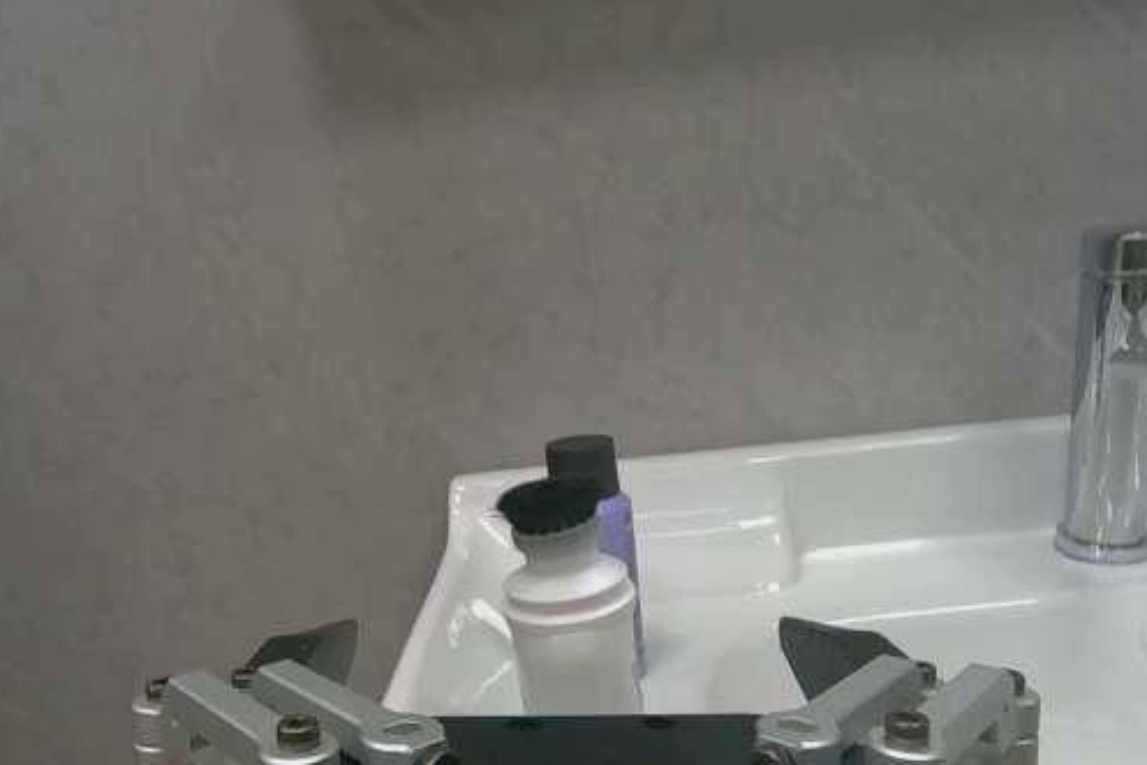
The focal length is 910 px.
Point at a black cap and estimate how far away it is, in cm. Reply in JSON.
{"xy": [579, 456], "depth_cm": 41.9}
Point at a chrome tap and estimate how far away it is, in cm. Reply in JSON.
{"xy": [1125, 357], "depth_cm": 48.7}
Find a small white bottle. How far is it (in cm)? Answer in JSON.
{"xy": [570, 606], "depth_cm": 25.2}
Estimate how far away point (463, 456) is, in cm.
61.3
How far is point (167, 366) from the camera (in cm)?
61.2
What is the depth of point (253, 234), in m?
0.59
